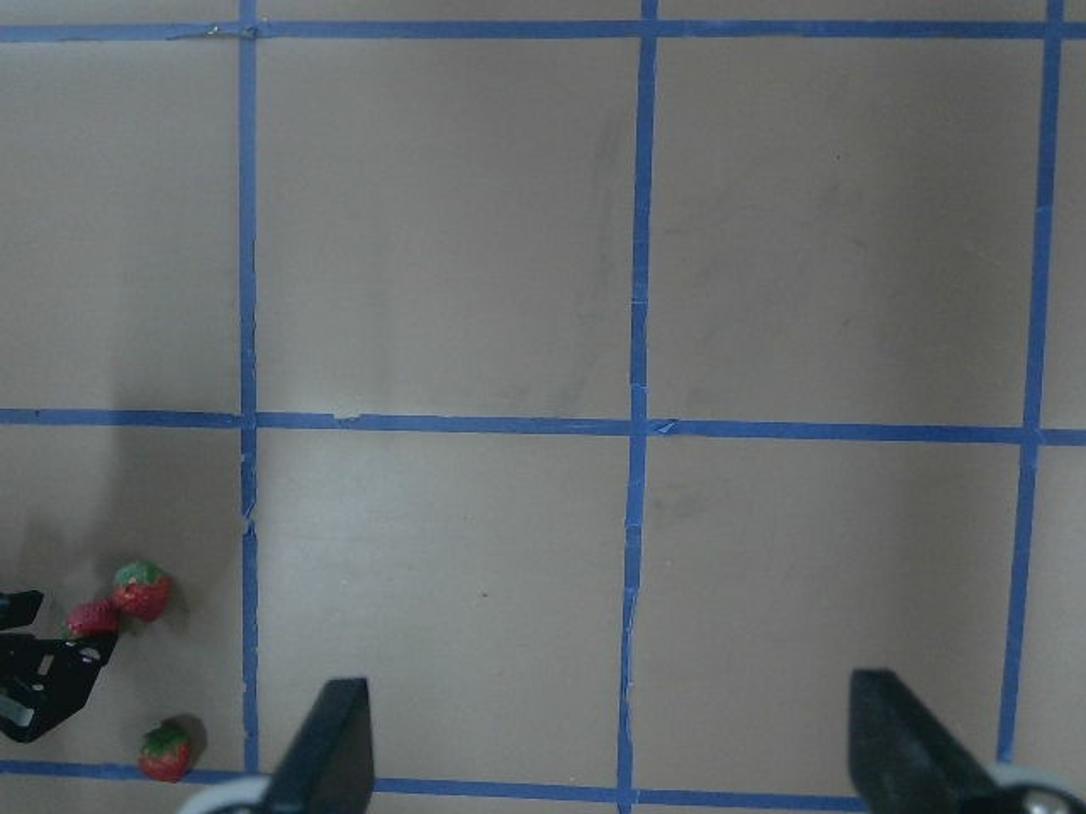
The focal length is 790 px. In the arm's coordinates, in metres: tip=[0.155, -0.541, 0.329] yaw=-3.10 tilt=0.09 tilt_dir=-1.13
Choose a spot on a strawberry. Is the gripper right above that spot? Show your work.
Strawberry: at (141, 584)
Where the gripper would land: (591, 492)
Offset right in the image: about -0.273 m
Offset up in the image: about -0.050 m
Image right, in the arm's axes = (cos(yaw), sin(yaw)) = (cos(-3.10), sin(-3.10)) = (-0.999, -0.042)
Image up, in the arm's axes = (-sin(yaw), cos(yaw)) = (0.042, -0.999)
Move = offset right * image right + offset up * image up = -0.273 * (-0.999, -0.042) + (-0.050) * (0.042, -0.999) = (0.271, 0.061) m
New position = tip + move = (0.155, -0.541) + (0.271, 0.061) = (0.426, -0.480) m
Distance to move = sqrt(0.271^2 + 0.061^2) = 0.278 m
Lined up (within 0.02 m)? 0.278 >= 0.02, so no
